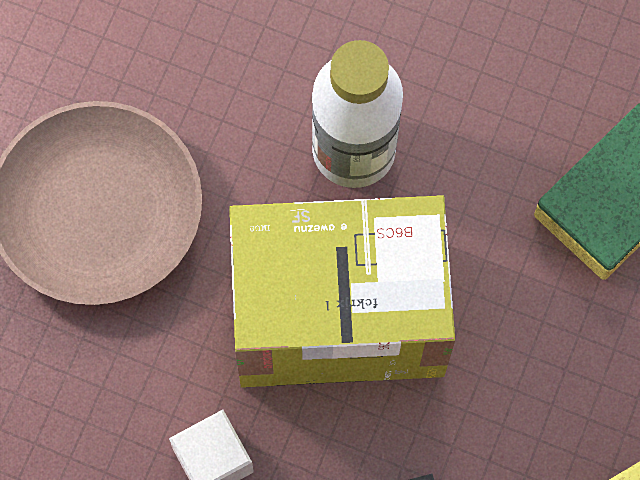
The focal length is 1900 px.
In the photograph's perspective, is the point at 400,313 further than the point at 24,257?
No

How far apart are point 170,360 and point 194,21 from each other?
20.4cm

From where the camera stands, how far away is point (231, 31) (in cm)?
110.9

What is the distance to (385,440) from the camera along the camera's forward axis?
1038mm

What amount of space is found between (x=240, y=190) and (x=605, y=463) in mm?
254

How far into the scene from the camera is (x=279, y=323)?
38.23 inches

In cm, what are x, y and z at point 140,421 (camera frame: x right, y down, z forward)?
(-9.8, 9.9, 104.1)

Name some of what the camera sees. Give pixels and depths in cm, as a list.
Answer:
- bowl [97, 202]: 107.3 cm
- box [341, 291]: 97.6 cm

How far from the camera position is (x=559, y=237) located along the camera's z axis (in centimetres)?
106.7

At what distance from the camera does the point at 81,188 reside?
1.076m

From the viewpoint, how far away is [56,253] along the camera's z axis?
41.89 inches

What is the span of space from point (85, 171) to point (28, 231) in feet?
0.156

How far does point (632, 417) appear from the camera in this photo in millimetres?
1043

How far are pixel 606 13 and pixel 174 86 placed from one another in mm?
256

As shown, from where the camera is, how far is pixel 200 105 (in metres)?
1.095

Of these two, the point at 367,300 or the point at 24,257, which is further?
the point at 24,257

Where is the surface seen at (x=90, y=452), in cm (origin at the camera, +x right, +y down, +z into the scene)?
(-12.5, 11.6, 103.5)
